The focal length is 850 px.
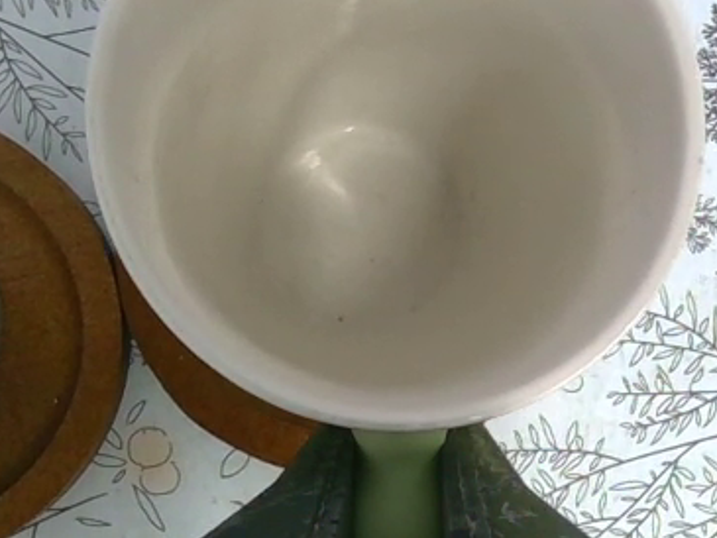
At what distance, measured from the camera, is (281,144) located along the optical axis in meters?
0.17

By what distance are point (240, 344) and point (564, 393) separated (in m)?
0.13

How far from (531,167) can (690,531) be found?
0.13 metres

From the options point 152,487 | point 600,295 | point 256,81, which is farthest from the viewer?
point 152,487

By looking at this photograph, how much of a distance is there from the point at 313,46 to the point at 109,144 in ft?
0.17

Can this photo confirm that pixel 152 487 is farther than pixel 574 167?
Yes

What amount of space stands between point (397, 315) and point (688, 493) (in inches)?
4.32

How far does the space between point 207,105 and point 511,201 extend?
56 millimetres

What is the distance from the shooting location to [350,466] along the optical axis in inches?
4.41

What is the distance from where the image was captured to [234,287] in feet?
0.45

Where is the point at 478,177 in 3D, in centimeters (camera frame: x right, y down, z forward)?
(2.3, -1.7, 16.3)

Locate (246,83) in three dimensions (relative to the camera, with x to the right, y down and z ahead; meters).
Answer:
(-0.018, -0.031, 0.146)

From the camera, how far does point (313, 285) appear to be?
0.17 metres

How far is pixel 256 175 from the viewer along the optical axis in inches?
6.37

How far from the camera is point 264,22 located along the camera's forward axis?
0.14 meters

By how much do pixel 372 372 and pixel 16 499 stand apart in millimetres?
119

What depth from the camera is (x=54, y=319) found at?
0.20 metres

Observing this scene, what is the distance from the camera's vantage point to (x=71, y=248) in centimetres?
20.5

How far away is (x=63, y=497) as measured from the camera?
0.21 m

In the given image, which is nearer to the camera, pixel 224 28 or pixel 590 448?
pixel 224 28

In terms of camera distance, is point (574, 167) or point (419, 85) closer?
point (574, 167)

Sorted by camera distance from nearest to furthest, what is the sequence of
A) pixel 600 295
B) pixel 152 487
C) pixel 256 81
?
pixel 600 295
pixel 256 81
pixel 152 487

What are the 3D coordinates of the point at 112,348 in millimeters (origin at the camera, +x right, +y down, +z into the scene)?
(-57, 19, 203)
